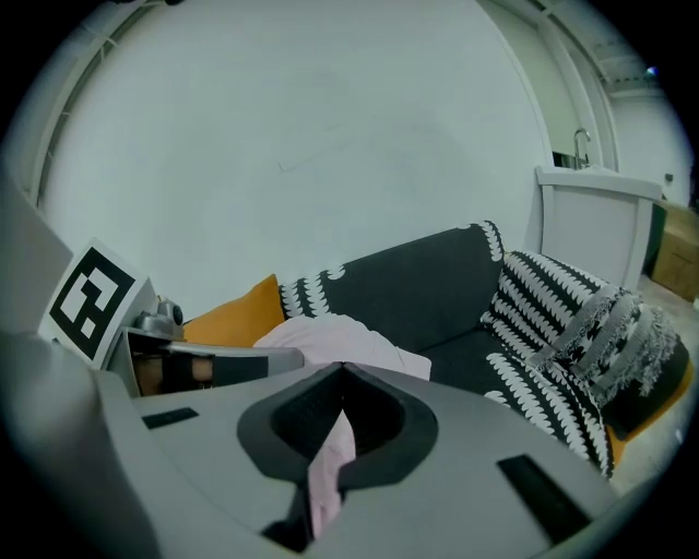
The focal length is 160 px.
The spot at pixel x=358, y=379 is it farther from camera than the spot at pixel x=419, y=266? Yes or no? no
The spot at pixel x=203, y=286 is it farther from camera than the spot at pixel x=355, y=152? Yes or no? yes
Measure how far the spot at pixel x=203, y=286 and the spot at pixel x=355, y=152 are from each other. Answer in a sentence. They're about 59.3 cm apart.
what is distance of the spot at pixel x=228, y=234 to the camera
Answer in a sentence. I'd say 38.8 cm.
